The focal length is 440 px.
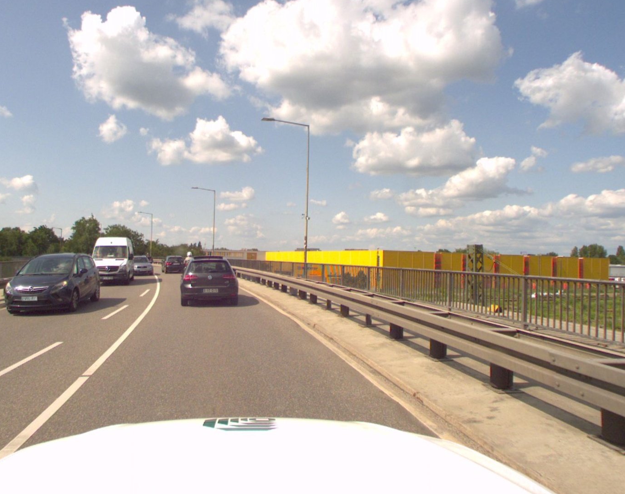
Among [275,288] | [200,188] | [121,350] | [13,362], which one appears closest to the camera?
[13,362]

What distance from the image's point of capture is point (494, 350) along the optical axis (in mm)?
4541

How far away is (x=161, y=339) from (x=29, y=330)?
3.24m

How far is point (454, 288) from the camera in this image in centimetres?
1115

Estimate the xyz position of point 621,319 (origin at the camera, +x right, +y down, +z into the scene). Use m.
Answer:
(4.15, 0.99, 7.02)

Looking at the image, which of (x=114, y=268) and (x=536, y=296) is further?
(x=114, y=268)

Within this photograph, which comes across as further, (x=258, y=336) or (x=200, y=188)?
(x=200, y=188)

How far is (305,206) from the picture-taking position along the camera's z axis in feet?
80.0

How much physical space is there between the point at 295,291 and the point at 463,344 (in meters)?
10.4

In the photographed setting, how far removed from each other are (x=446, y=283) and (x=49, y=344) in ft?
29.1

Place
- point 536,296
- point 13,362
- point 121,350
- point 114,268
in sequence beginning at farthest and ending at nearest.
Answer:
point 114,268 → point 536,296 → point 121,350 → point 13,362

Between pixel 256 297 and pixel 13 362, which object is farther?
pixel 256 297

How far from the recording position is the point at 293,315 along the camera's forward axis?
1060cm

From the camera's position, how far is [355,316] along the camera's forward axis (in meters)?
9.93

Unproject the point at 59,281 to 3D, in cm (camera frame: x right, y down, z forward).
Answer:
(-693, 92, 1108)

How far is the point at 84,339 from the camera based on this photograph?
7470 mm

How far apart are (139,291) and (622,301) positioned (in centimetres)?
1589

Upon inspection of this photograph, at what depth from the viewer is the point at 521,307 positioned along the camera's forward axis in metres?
8.89

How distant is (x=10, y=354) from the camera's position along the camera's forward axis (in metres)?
6.23

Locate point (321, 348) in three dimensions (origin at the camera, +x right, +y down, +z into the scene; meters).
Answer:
(0.09, 1.56, 7.04)

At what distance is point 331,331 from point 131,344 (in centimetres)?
359

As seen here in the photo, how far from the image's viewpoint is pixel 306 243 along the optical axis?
2442cm

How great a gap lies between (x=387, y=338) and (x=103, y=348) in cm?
461
